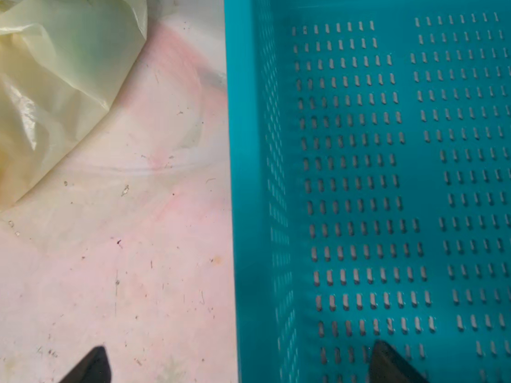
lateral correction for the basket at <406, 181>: 12.5 centimeters to the right
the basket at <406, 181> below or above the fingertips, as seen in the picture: above
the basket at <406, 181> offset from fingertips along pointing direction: 13.4 centimeters
